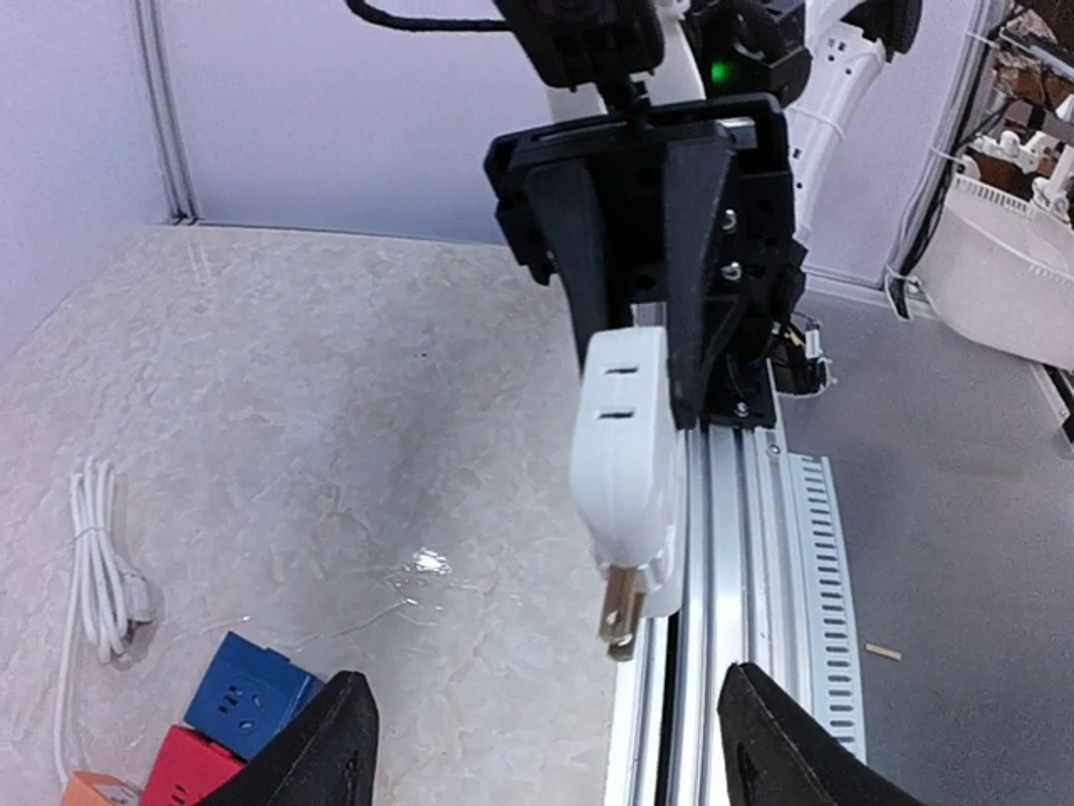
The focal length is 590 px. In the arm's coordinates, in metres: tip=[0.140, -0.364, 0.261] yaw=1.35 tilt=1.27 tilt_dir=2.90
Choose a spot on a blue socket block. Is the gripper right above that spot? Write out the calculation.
Blue socket block: pixel (252, 692)
Spot straight below the gripper: below the picture
Error right in the picture ≈ -0.134 m
Error up in the picture ≈ 0.051 m
Picture right, in the arm's axes = (cos(yaw), sin(yaw)) = (cos(1.35), sin(1.35)) = (0.219, 0.976)
Picture up, in the arm's axes = (-sin(yaw), cos(yaw)) = (-0.976, 0.219)
Move = error right · picture right + error up · picture up = -0.134 · (0.219, 0.976) + 0.051 · (-0.976, 0.219) = (-0.079, -0.120) m
Goal = tip + move = (0.140, -0.364) + (-0.079, -0.120) = (0.061, -0.484) m
Distance to move = √((-0.079)² + (-0.120)²) = 0.144 m
Lined up (within 0.02 m)? 0.144 ≥ 0.02, so no
